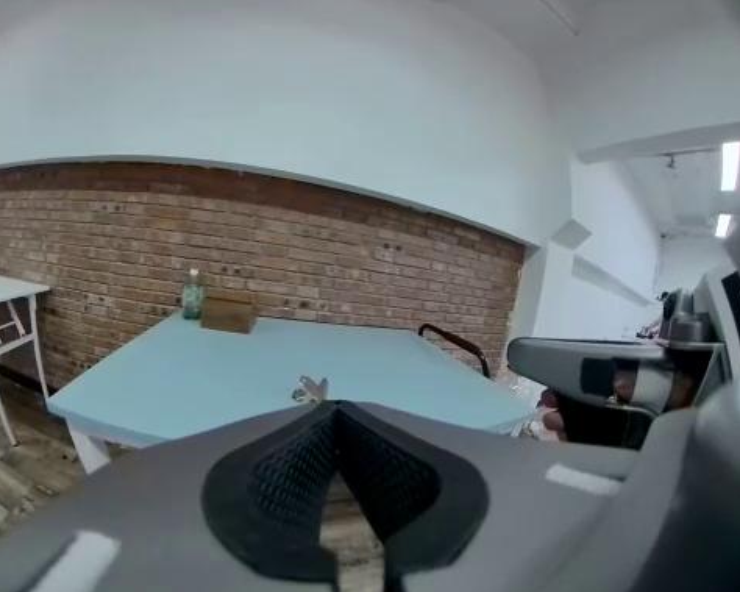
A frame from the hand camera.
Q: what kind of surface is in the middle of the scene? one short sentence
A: it's a pale blue tabletop.
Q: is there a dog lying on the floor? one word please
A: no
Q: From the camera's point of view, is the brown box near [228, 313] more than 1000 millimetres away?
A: No
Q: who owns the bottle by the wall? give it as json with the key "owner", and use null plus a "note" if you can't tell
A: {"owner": null, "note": "can't tell from the photo"}
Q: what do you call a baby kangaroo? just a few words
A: a joey
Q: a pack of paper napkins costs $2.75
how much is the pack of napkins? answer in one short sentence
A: the pack of napkins costs $2.75.
